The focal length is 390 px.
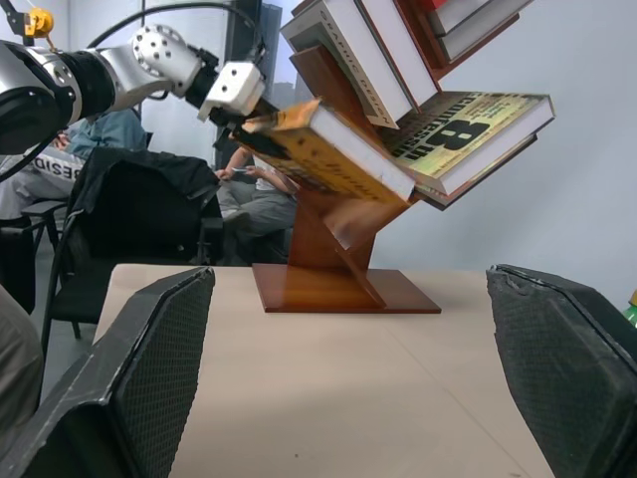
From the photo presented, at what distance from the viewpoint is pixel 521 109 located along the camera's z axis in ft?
1.50

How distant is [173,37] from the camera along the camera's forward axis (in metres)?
0.42

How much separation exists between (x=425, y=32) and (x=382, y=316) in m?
0.40

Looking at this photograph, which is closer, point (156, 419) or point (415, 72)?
point (156, 419)

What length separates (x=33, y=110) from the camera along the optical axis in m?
0.31

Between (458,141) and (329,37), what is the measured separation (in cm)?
20.0

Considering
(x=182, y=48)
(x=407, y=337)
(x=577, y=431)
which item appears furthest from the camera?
(x=407, y=337)

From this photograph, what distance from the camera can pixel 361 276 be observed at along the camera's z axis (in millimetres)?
614

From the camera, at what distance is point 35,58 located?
0.33m

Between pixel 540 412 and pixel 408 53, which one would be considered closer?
pixel 540 412

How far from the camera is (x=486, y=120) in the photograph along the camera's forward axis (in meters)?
0.48

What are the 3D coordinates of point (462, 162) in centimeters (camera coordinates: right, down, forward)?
(17.7, -8.8, 45.8)

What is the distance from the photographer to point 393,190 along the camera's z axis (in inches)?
18.02

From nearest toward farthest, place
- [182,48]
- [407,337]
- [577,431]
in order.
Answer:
[577,431] → [182,48] → [407,337]

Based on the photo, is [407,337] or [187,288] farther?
[407,337]

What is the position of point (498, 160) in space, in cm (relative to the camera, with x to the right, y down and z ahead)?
(22.4, -9.3, 46.7)

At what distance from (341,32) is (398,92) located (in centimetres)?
9.2

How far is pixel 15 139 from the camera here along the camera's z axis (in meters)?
0.31

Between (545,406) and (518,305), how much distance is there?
0.02 meters

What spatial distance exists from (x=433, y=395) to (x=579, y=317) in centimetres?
41.3

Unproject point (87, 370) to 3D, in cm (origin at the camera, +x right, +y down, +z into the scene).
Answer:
(-3.5, 2.0, 6.0)

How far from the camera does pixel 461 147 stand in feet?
1.55

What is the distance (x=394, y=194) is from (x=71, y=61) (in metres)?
0.36
